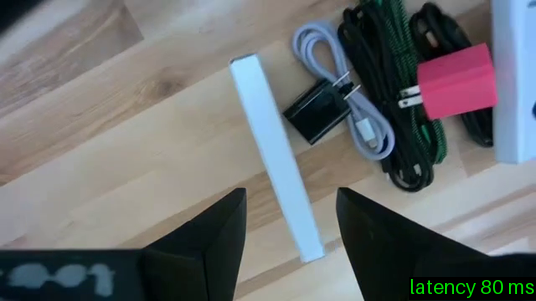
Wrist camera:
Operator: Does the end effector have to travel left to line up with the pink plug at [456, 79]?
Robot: No
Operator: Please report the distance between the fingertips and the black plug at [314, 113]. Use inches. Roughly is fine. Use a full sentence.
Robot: From the end effector fingertips to the black plug at [314, 113] it is 4 inches.
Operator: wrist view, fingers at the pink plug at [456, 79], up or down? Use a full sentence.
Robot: Aiming the end effector at the pink plug at [456, 79] requires, in the camera image, a move up.
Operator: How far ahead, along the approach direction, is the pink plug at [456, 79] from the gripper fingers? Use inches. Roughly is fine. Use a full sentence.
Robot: The forward distance from the fingertips along the gripper's pointing direction to the pink plug at [456, 79] is 3 inches.
